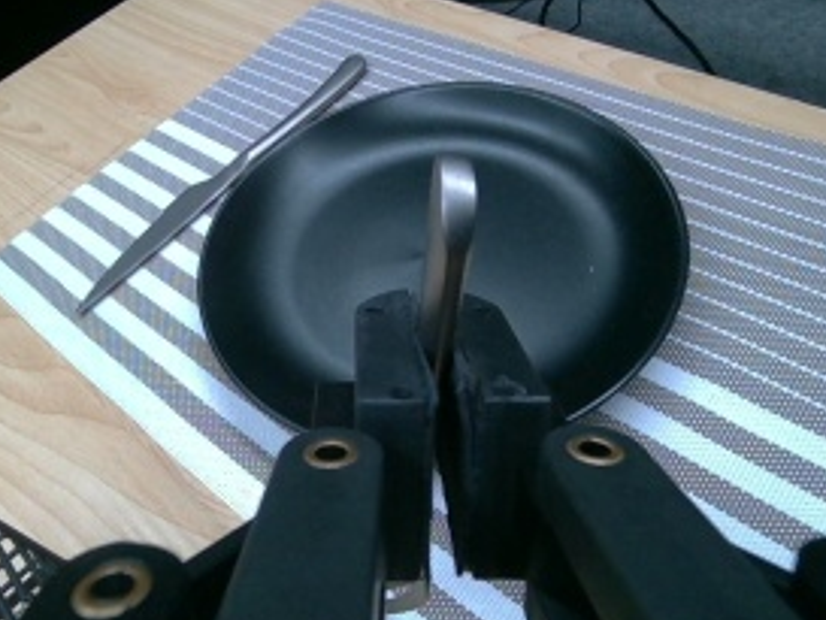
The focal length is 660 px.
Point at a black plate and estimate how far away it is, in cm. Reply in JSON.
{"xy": [319, 234], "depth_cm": 32.5}
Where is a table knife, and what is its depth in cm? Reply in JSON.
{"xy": [189, 204], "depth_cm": 36.5}
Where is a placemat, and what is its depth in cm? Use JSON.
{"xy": [815, 403], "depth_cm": 24.4}
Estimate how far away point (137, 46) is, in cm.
48.3
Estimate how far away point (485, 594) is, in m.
0.225
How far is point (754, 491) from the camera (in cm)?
22.9
